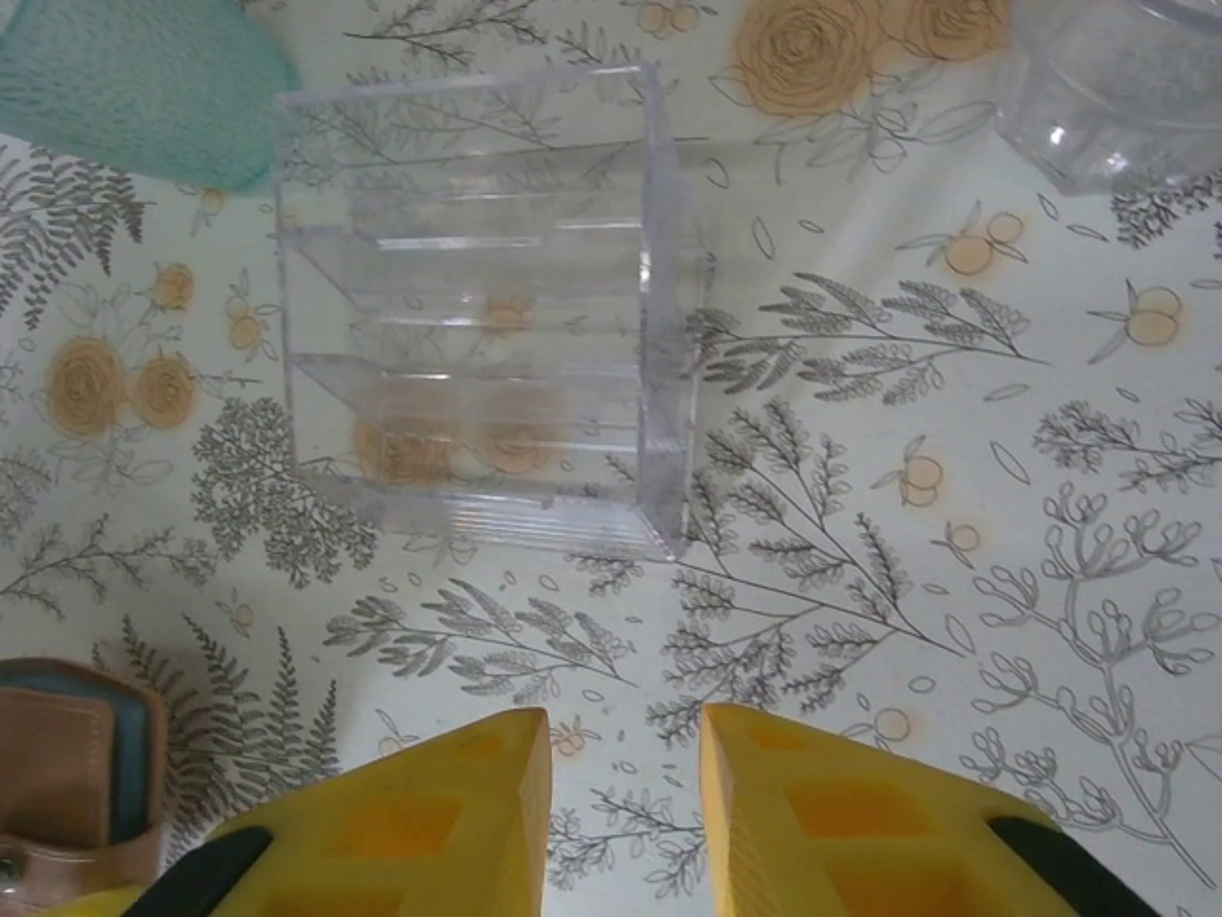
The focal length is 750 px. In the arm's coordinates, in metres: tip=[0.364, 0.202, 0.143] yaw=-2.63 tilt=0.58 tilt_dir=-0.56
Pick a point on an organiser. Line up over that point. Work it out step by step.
Organiser: at (478, 306)
Going straight down, the gripper lands at: (756, 607)
Gap right in the picture ≈ -0.086 m
Gap up in the picture ≈ 0.095 m
Picture right, in the arm's axes = (cos(yaw), sin(yaw)) = (cos(-2.63), sin(-2.63)) = (-0.872, -0.490)
Picture up, in the arm's axes = (-sin(yaw), cos(yaw)) = (0.490, -0.872)
Move = gap right × picture right + gap up × picture up = -0.086 × (-0.872, -0.490) + 0.095 × (0.490, -0.872) = (0.122, -0.041) m
Target = tip + move = (0.364, 0.202) + (0.122, -0.041) = (0.486, 0.161) m
Distance to move = √(0.122² + (-0.041)²) = 0.129 m
Lined up already (within 0.02 m)? 0.129 ≥ 0.02, so no
